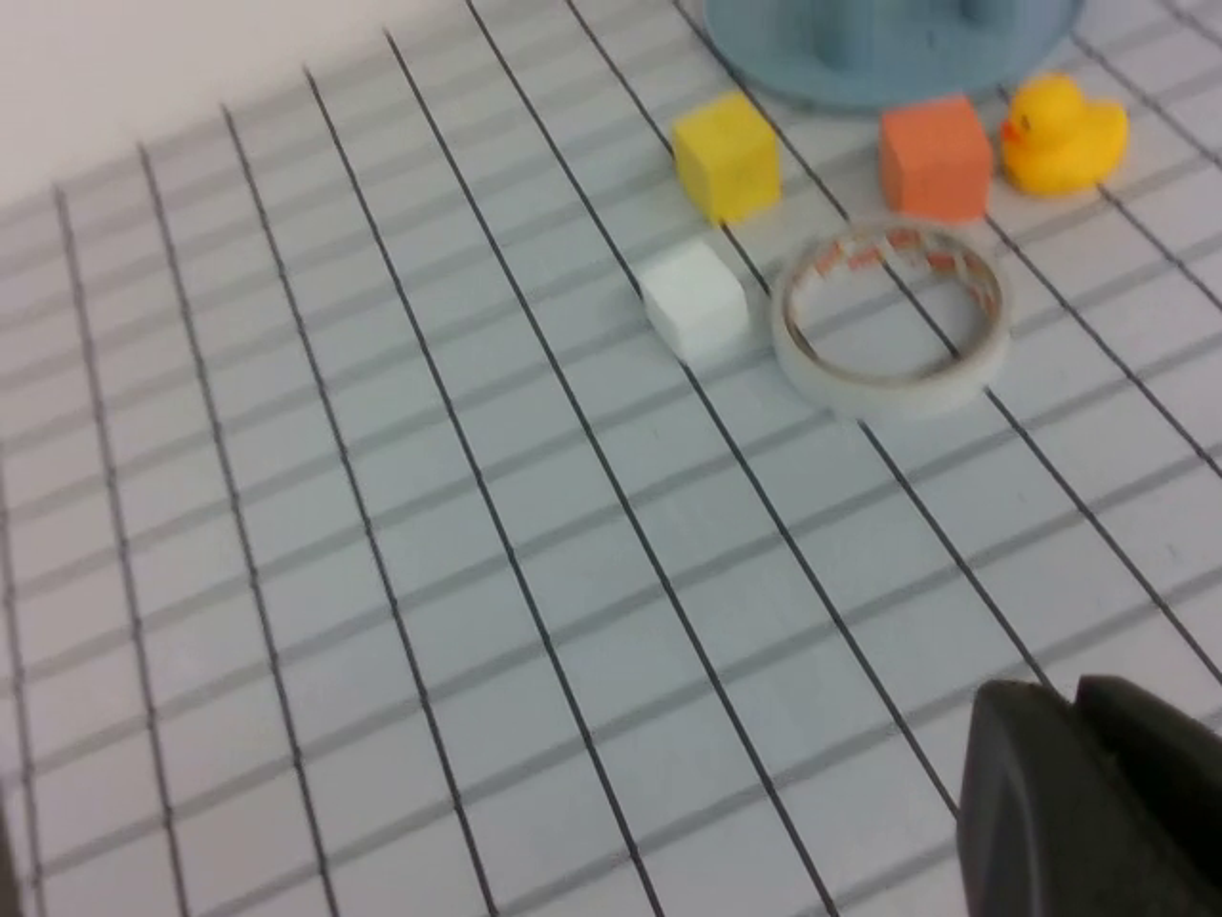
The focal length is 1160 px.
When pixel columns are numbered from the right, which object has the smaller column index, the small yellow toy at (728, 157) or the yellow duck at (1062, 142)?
the yellow duck

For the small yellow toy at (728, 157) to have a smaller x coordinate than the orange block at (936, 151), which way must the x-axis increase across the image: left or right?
right

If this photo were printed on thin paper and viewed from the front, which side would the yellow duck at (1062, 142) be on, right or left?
right

